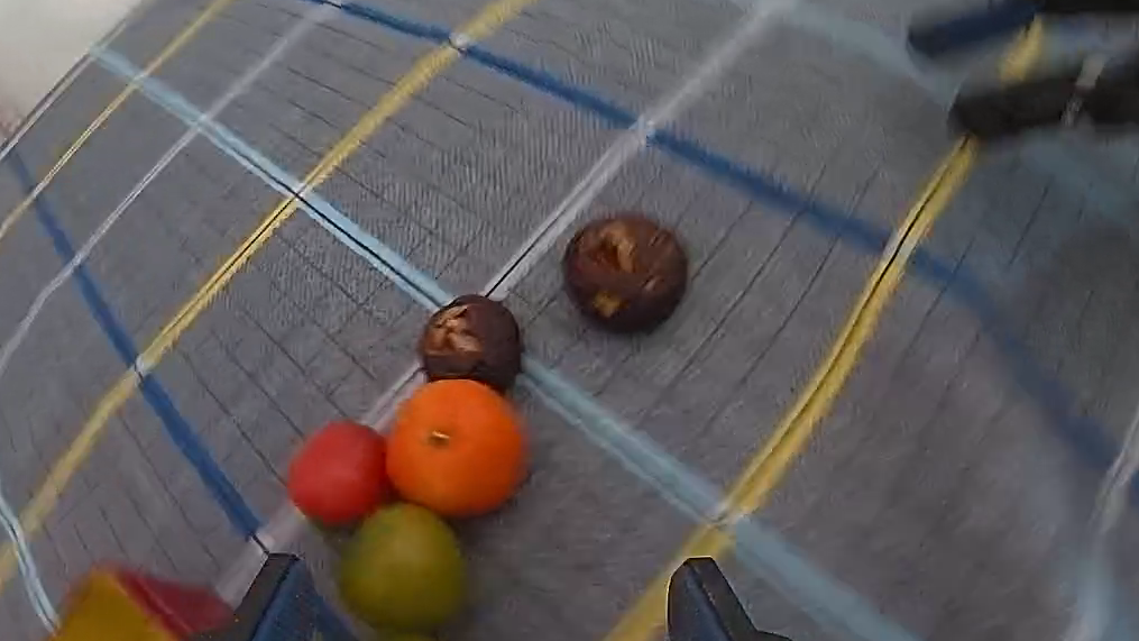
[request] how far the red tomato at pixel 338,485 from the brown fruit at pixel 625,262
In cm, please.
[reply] About 10.8 cm.
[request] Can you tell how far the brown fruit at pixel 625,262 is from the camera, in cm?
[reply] It's about 20.2 cm away.
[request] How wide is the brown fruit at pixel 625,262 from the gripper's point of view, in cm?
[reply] Maybe 3.9 cm.
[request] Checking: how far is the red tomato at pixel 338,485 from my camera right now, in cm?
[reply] Somewhere near 19.8 cm.
